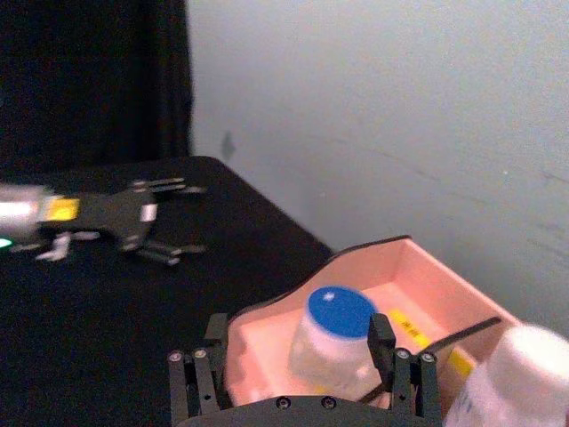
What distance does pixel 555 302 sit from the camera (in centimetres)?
31.0

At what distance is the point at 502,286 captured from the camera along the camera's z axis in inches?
13.64

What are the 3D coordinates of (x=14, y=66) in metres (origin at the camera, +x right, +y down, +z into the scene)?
(-0.551, -0.303, 0.714)

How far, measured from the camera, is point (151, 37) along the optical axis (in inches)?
32.36

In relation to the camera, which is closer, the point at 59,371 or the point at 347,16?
the point at 59,371

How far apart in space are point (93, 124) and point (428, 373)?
0.919 meters

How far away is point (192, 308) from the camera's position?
0.426 m

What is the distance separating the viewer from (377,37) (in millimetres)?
412

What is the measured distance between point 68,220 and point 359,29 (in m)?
0.390

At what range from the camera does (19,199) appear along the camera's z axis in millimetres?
310

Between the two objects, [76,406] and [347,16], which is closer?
[76,406]

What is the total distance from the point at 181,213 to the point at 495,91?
49.1 cm

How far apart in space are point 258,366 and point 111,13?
82.6 centimetres

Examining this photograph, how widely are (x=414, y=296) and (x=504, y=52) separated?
236mm

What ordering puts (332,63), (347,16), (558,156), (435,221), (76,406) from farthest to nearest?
(332,63) > (347,16) > (435,221) > (76,406) > (558,156)

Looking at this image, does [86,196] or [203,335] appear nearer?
[86,196]

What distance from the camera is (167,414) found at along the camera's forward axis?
311mm

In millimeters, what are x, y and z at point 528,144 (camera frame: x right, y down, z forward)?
(214, -60, 302)

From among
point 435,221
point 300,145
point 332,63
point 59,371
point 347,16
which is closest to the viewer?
point 59,371

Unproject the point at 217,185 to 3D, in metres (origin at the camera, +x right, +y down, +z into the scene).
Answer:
(-0.136, -0.059, 0.733)

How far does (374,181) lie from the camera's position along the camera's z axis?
461 mm

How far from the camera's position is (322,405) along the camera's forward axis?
0.334 feet

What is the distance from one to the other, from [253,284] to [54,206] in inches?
9.91
